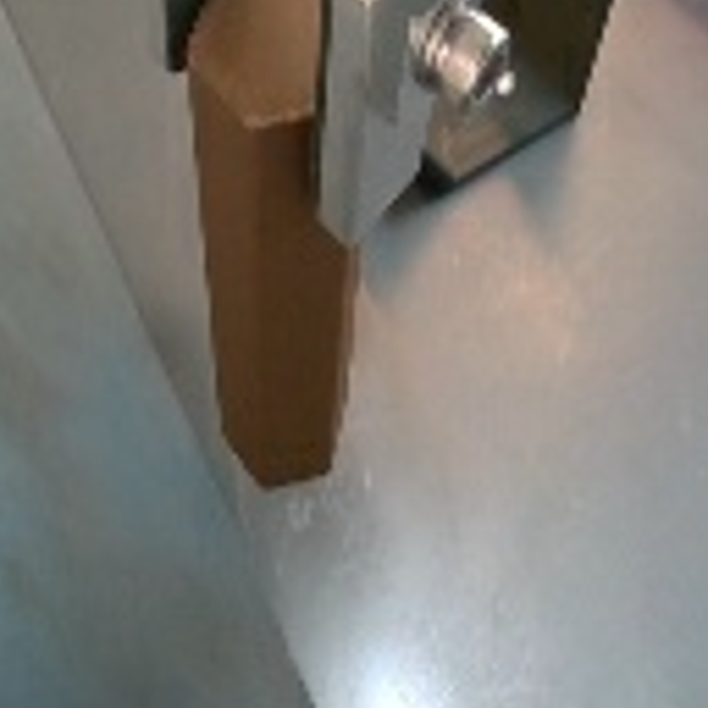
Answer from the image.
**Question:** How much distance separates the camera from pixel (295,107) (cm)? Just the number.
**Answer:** 13.0

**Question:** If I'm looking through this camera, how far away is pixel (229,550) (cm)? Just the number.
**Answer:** 29.9

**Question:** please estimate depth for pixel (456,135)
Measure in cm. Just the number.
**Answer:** 40.4

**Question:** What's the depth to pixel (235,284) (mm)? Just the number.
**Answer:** 160

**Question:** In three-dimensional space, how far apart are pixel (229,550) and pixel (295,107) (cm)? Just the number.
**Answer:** 18.9

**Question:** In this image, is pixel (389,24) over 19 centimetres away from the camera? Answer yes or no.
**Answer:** no

